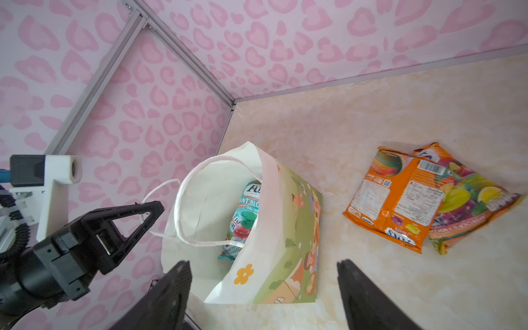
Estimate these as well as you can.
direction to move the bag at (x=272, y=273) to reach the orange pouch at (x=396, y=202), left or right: right
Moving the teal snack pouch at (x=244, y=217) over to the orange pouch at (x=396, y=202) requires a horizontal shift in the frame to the right.
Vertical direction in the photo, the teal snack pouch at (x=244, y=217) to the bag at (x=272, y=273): down.
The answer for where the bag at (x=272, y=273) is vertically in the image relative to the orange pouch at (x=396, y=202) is down.
